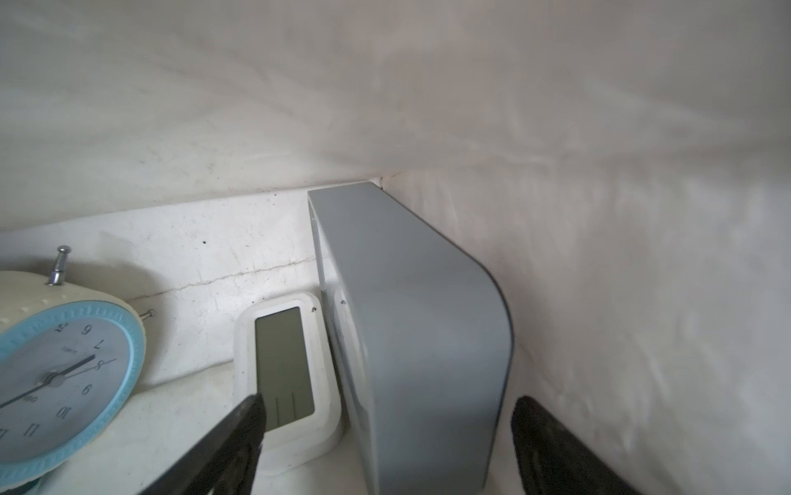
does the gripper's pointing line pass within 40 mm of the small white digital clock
No
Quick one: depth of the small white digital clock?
173 mm
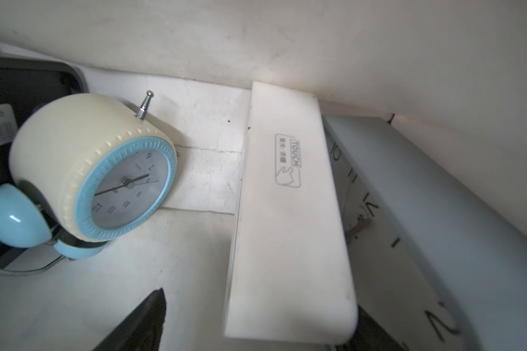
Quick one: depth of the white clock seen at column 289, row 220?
83 mm
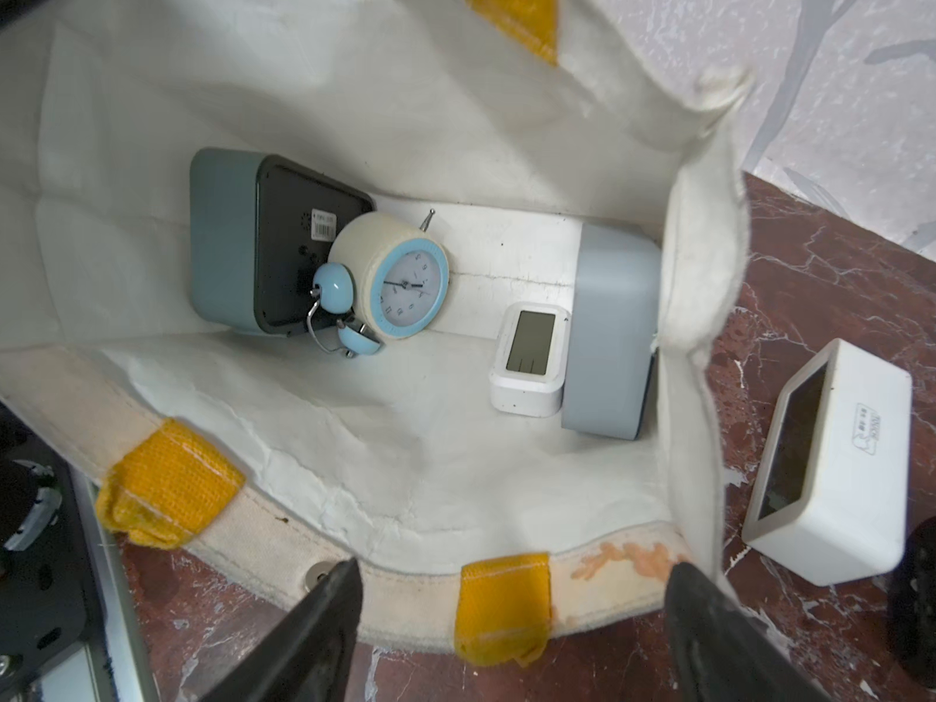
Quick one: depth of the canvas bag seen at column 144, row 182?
206 mm
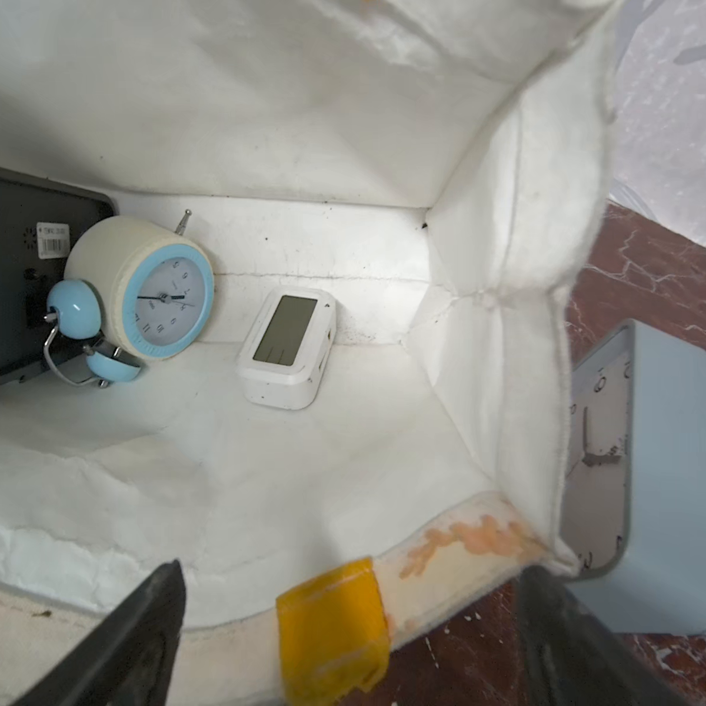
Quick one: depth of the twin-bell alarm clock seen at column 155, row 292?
253 mm
